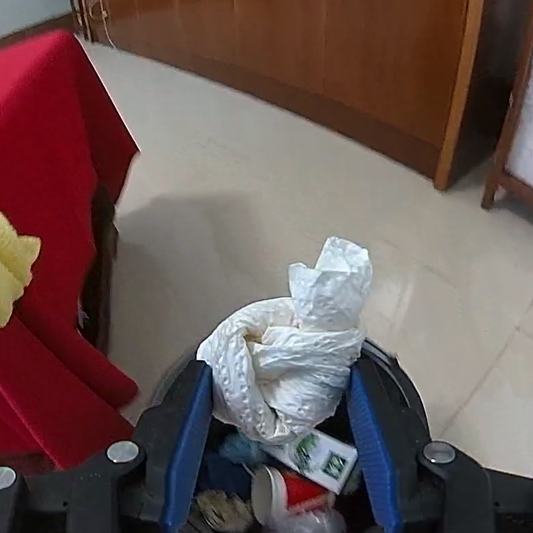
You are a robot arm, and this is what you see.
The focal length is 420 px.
The width across the white plastic bag @ column 278, row 359 works out to 0.04 m.
At full length, the white plastic bag @ column 278, row 359 measures close to 0.06 m.
In camera coordinates, the white plastic bag @ column 278, row 359 has a depth of 0.11 m.
